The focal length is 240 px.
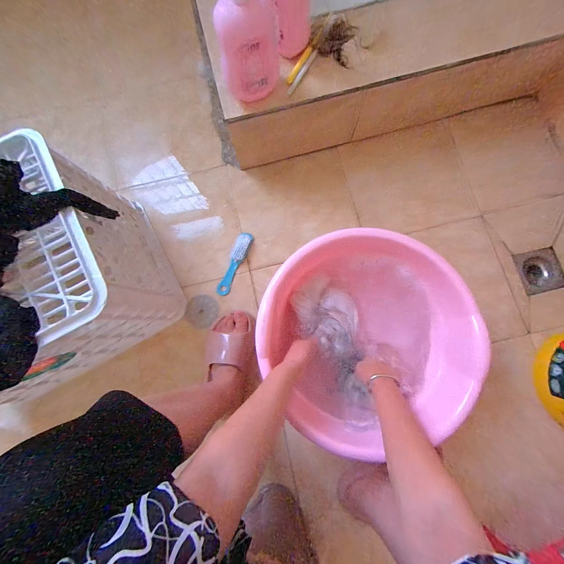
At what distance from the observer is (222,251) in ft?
2.003

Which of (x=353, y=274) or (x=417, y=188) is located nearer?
(x=353, y=274)

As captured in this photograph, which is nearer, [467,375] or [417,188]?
[467,375]

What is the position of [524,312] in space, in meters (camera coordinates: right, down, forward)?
(0.568, 0.071, 0.562)

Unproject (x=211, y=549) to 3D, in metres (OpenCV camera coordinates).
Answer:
(-0.055, 0.208, 0.186)

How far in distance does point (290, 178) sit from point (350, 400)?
0.560m

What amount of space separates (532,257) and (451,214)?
0.716ft

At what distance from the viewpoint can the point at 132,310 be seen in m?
0.432

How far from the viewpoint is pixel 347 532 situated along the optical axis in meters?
0.498

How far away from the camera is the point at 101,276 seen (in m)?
0.338

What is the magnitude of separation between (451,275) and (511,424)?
41.8 cm

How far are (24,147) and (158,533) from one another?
0.551 meters

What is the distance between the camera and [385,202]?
0.627 meters

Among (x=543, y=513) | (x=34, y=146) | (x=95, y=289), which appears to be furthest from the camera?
(x=543, y=513)

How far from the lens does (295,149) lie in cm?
65.7

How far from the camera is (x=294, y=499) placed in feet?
1.724

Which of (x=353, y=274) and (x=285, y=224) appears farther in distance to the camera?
(x=285, y=224)

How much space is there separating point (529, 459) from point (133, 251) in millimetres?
986

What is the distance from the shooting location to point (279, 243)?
62.2 centimetres

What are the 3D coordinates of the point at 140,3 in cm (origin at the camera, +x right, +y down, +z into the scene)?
(-38.0, -74.7, 64.3)

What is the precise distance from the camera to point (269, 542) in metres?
0.486

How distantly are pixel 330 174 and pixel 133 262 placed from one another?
517 mm

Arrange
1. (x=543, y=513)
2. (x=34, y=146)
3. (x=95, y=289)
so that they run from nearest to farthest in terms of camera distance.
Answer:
1. (x=95, y=289)
2. (x=34, y=146)
3. (x=543, y=513)
